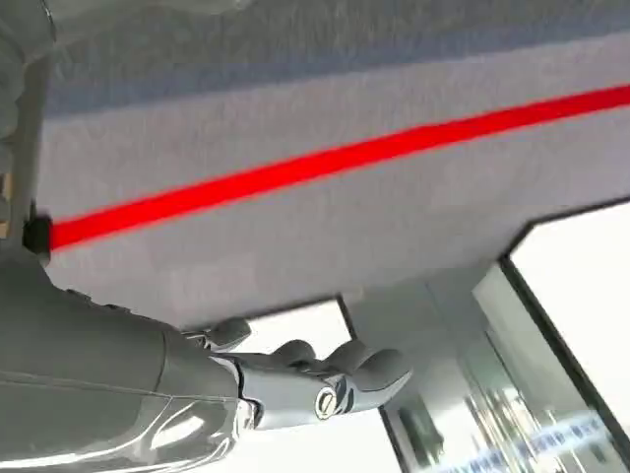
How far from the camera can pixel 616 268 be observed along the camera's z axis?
8.554 feet

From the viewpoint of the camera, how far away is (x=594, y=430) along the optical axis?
2.477 m

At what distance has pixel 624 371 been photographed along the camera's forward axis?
92.56 inches

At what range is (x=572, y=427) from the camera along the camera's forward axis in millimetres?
2515

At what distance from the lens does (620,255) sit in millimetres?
2644

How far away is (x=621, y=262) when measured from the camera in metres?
2.619
